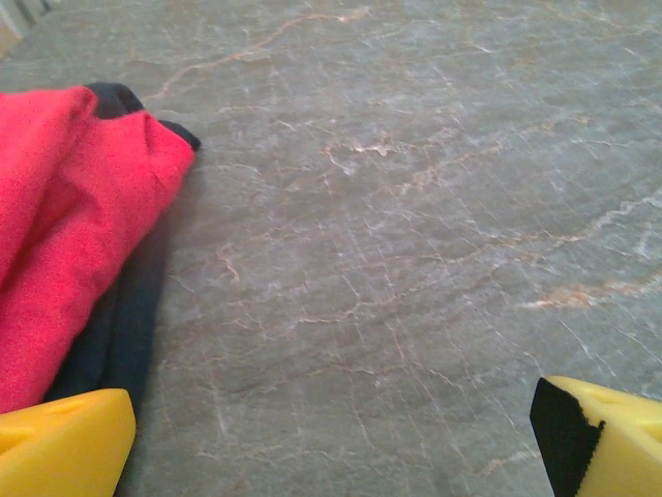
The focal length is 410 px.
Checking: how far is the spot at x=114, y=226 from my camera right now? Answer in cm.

around 14.9 cm

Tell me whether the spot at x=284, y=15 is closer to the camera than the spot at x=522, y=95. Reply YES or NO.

NO

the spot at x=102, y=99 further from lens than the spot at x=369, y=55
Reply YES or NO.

NO

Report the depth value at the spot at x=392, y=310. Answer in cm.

around 17.4 cm

